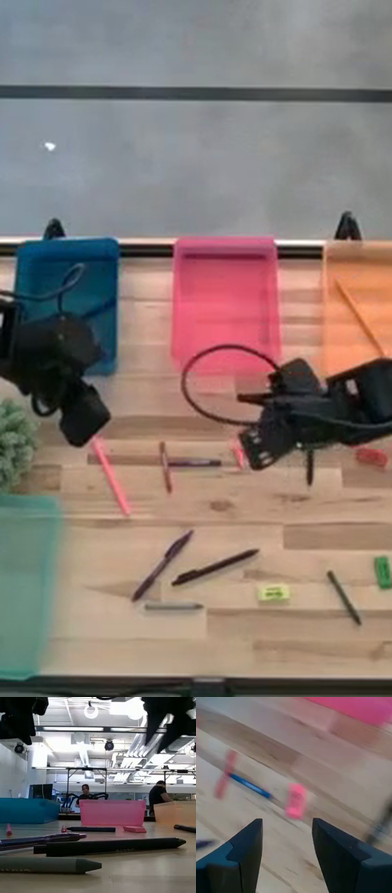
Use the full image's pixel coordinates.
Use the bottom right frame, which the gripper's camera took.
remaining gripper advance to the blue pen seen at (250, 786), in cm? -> 17.8 centimeters
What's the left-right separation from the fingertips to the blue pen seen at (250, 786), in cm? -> 4.7 centimeters left
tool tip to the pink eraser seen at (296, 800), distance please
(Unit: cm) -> 16.0 centimeters
